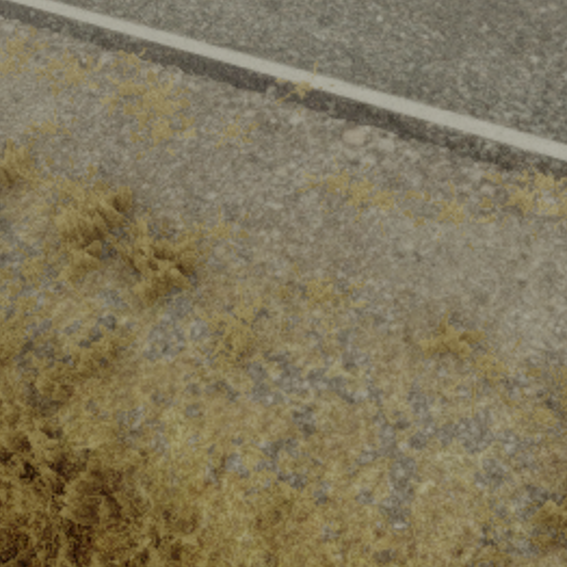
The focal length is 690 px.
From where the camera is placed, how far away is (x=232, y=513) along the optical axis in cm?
467

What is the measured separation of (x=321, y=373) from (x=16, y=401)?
2290mm

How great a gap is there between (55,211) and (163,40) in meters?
2.34

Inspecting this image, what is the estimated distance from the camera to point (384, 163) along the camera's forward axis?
611cm

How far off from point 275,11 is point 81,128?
241 centimetres

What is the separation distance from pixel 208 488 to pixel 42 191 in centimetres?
315

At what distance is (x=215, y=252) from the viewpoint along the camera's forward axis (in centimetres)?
571

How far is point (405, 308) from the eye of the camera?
531cm

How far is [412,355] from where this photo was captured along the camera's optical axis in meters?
5.10

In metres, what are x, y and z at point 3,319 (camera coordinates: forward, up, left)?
(5.25, -0.25, 2.16)

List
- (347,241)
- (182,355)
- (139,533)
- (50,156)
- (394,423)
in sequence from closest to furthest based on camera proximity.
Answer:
1. (139,533)
2. (394,423)
3. (182,355)
4. (347,241)
5. (50,156)

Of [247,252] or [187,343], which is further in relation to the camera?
[247,252]

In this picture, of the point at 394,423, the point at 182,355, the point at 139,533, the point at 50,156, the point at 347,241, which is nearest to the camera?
the point at 139,533

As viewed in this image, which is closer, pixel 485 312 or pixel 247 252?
pixel 485 312

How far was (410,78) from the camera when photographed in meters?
6.47

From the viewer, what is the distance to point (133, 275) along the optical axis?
5.63 m

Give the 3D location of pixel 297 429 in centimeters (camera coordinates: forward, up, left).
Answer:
(485, -97, -8)

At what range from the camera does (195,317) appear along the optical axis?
538 cm

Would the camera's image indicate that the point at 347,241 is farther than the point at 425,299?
Yes

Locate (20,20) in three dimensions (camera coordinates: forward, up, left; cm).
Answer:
(767, 307, 307)

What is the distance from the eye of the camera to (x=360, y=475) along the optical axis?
467 centimetres

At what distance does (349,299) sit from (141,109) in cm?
301

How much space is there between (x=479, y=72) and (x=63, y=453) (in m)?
4.87
